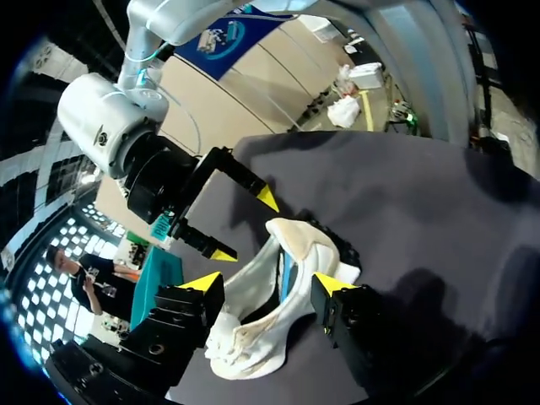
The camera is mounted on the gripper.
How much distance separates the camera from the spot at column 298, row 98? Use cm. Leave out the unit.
206.9
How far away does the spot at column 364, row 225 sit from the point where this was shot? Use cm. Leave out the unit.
22.0
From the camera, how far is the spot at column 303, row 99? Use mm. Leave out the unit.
2101
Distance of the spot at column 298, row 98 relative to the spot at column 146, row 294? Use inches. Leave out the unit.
99.4
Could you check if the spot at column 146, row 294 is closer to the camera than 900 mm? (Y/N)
Y.
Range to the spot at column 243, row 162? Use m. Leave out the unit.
0.698
